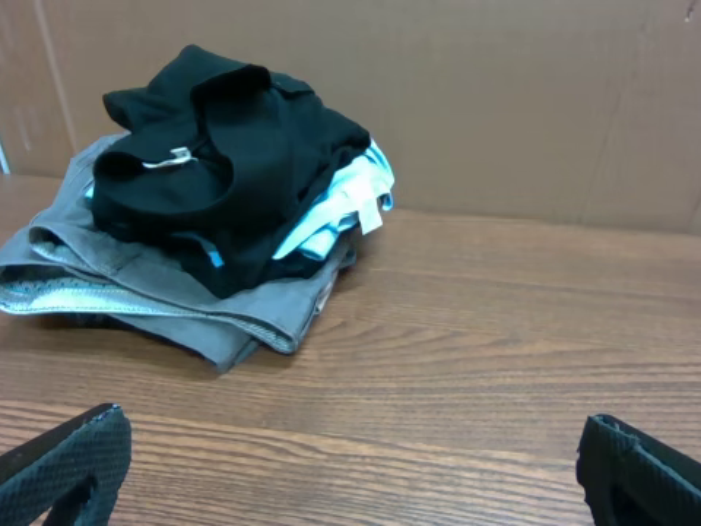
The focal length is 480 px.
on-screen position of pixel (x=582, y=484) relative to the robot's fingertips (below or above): below
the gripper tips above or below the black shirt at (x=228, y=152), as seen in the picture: below
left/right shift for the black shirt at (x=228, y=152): 87 mm left
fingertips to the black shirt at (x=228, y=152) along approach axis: 249 mm
